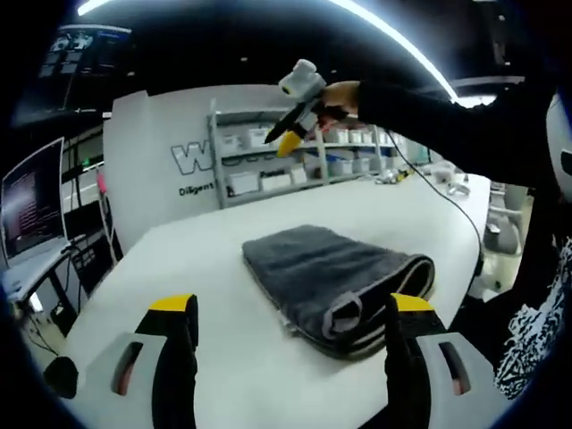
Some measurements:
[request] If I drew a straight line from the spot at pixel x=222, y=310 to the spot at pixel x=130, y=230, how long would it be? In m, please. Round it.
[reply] 2.76
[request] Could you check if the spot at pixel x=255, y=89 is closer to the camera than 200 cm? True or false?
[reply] false
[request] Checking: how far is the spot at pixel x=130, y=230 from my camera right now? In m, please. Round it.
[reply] 1.96
